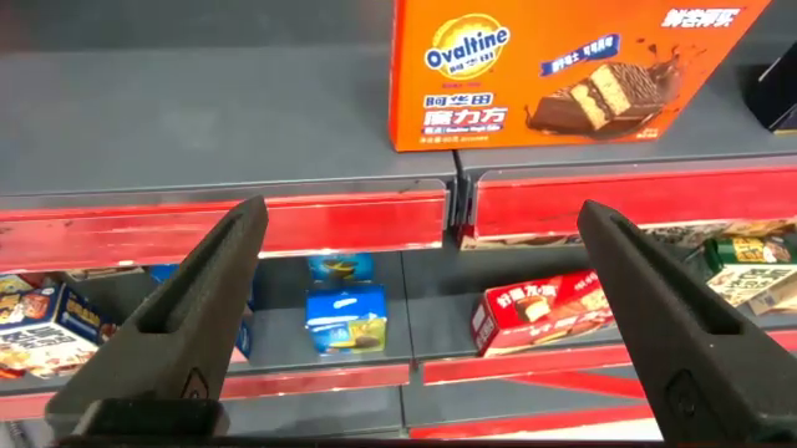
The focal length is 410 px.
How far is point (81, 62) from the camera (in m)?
0.303
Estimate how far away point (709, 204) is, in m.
0.275
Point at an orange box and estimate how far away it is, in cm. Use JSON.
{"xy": [524, 72], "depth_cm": 21.8}
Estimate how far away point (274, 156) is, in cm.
25.9
